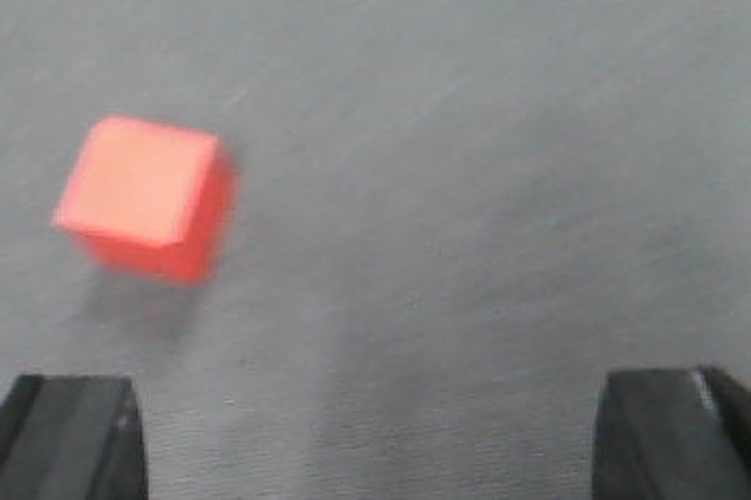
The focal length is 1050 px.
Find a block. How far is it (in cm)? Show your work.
Location: (145, 198)
Endpoints: (67, 179), (227, 215)
Apparent size = √((227 − 67)² + (215 − 179)²) = 164 px
Actual size ≈ 5.1 cm
Distance from the camera = focal length × actual size / apparent size = 1050 × 5.1 / 164 = 32.7 cm
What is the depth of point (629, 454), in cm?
12.1
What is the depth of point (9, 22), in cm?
38.1
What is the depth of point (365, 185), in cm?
34.0
